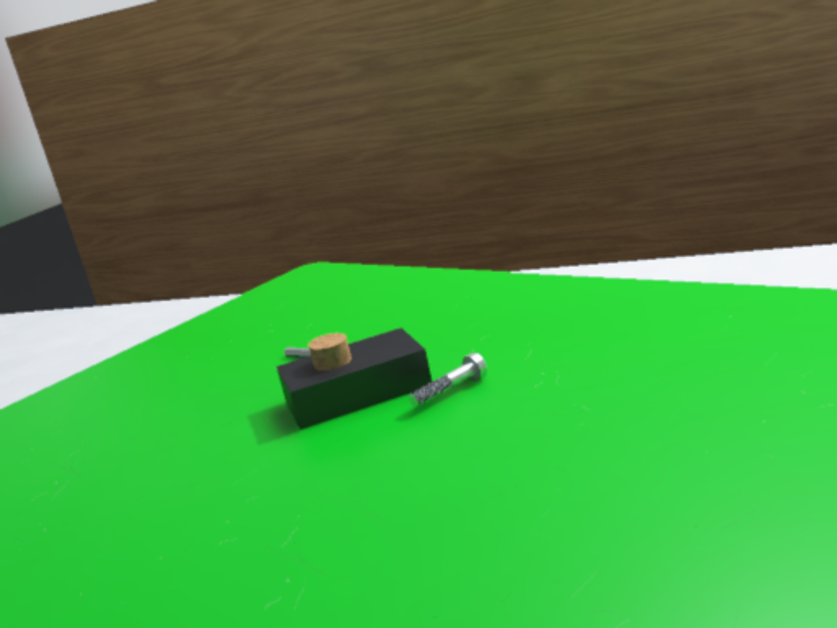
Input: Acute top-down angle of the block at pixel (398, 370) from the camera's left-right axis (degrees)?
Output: Around 19 degrees
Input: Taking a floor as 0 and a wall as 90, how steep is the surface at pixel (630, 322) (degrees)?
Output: Around 0 degrees
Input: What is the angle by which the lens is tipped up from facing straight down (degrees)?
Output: Around 71 degrees
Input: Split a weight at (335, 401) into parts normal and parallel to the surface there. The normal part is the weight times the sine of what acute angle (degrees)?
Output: Around 0 degrees
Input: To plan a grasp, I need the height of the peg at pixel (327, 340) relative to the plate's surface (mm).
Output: Around 13 mm
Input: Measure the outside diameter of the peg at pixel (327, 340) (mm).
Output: Around 21 mm
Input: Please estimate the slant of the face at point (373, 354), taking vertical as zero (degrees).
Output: Around 89 degrees
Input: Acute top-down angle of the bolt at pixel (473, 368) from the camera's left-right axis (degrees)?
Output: Around 39 degrees
